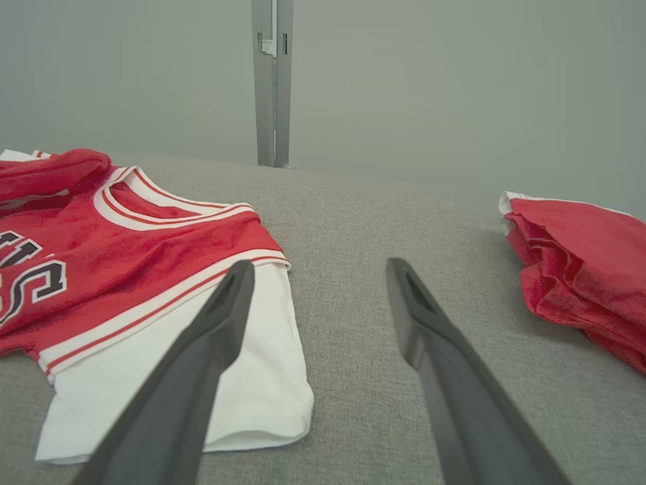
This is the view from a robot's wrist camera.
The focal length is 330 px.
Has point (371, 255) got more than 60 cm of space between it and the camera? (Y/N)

N

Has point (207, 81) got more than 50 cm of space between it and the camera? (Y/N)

Y

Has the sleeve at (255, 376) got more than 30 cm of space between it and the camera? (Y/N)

N

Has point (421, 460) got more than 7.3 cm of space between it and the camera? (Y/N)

Y

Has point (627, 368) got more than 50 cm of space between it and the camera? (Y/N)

N

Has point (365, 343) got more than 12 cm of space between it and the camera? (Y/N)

Y

